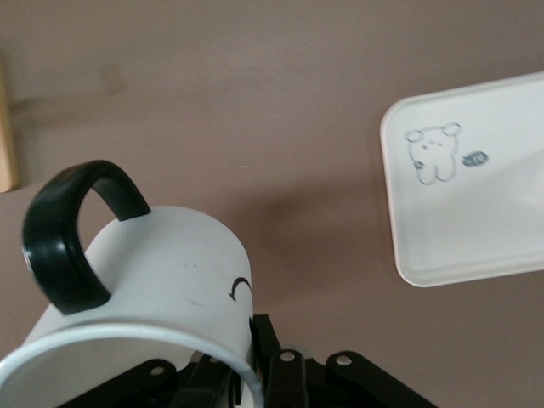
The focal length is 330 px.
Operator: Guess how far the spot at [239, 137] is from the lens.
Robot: That's 372 millimetres.
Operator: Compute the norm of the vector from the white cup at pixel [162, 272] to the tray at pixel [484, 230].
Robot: Estimated: 391 millimetres.
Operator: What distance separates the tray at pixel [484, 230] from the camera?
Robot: 385 millimetres from the camera.
